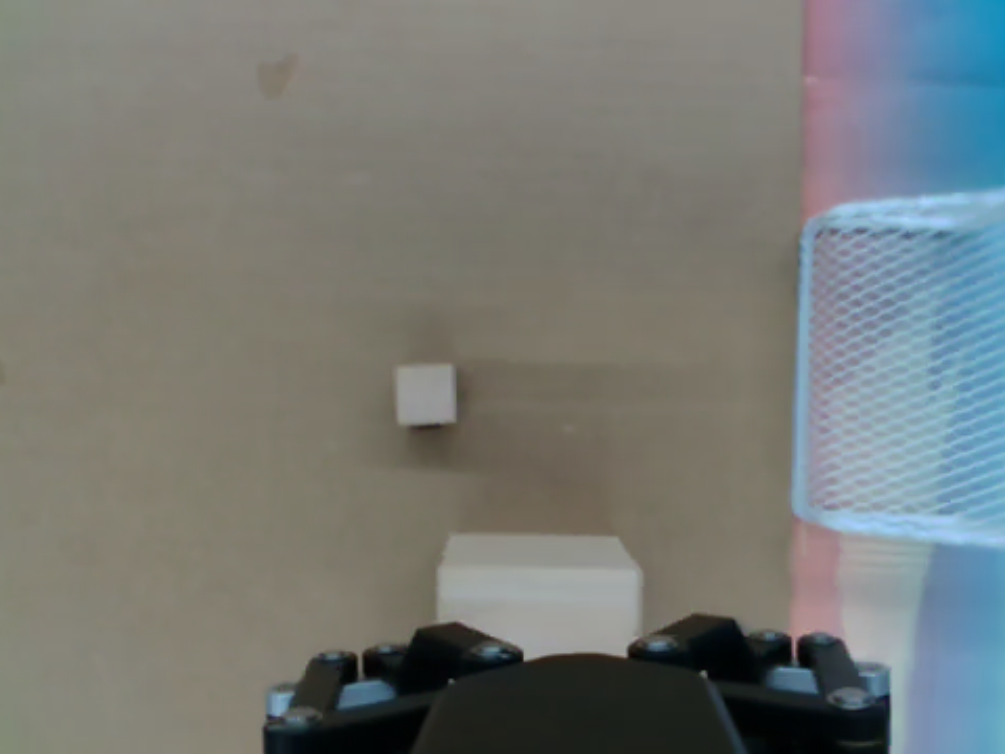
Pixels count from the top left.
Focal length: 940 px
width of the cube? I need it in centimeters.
The width of the cube is 2.1 cm.

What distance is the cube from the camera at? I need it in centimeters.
In camera coordinates, the cube has a depth of 32.0 cm.

